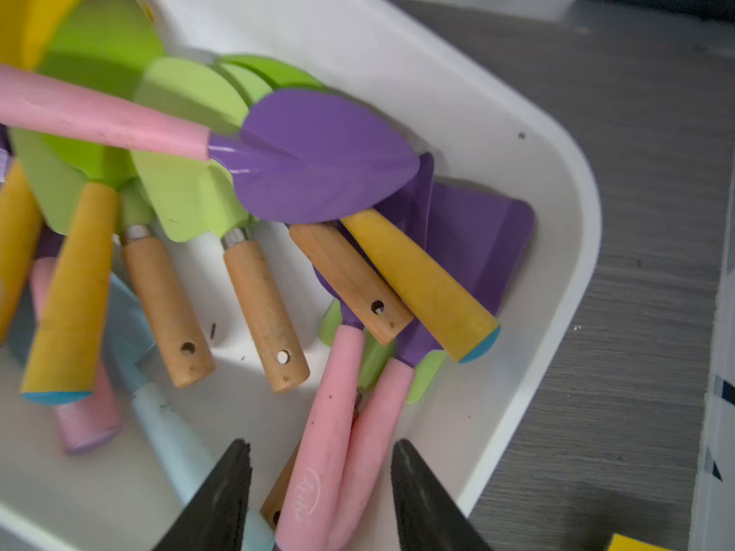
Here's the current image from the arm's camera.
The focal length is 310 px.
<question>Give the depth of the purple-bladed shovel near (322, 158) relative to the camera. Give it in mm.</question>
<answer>150mm.</answer>
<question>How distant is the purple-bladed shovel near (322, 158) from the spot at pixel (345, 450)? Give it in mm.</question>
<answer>136mm.</answer>
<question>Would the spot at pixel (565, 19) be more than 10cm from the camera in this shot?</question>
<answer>Yes.</answer>
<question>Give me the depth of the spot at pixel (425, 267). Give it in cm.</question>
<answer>15.5cm.</answer>
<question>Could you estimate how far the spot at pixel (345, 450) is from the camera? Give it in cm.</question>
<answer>15.4cm.</answer>
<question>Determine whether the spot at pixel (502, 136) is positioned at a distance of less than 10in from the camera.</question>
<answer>Yes.</answer>
